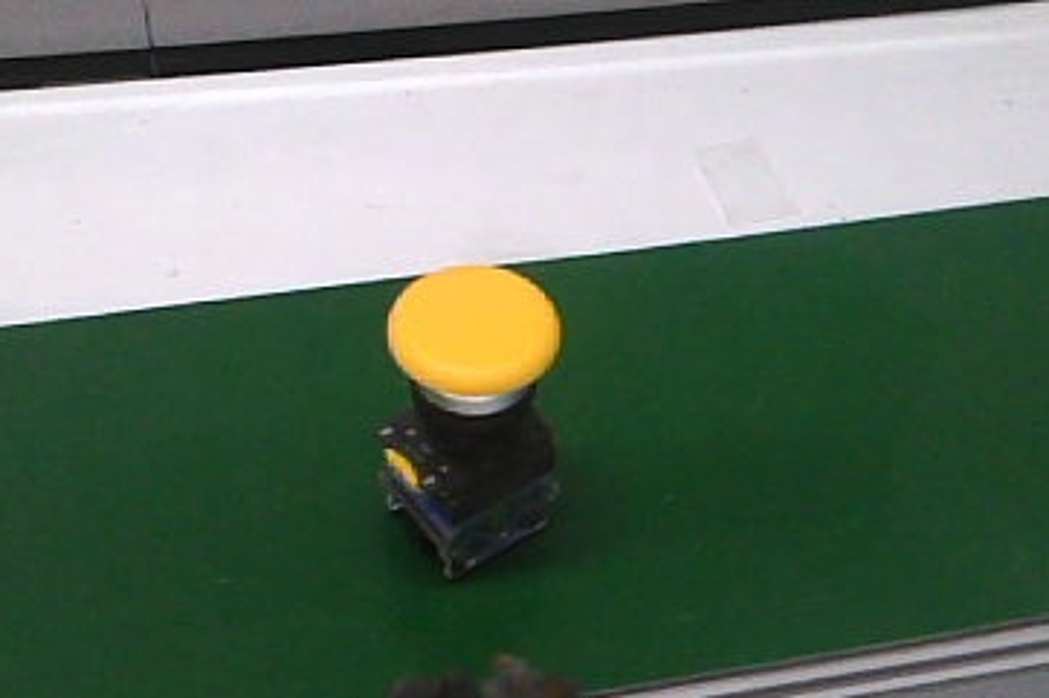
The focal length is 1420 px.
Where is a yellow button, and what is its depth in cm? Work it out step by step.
Pixel: (470, 334)
Edge pixels: (389, 331), (557, 331)
Size in pixels = 557 - 389 = 168 px
Physical size ≈ 3.7 cm
Depth = focal length · physical size / size in pixels = 1420 · 3.7 / 168 = 31.3 cm
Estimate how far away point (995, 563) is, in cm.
36.7
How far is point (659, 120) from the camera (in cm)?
58.7
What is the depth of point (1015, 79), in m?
0.613
